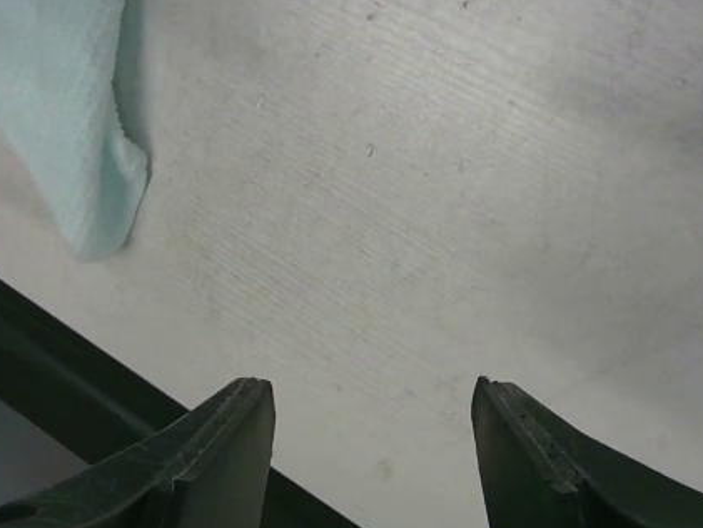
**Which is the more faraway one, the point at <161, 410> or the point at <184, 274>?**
The point at <161, 410>.

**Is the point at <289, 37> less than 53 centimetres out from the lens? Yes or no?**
Yes.

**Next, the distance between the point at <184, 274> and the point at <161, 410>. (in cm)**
Straight line: 11.8 centimetres.

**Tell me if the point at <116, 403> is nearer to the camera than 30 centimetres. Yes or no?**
No.

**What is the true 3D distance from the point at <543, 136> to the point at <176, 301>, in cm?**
Somewhere around 22.5 centimetres.

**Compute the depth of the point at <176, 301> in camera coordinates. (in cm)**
I'd estimate 37.1 centimetres.

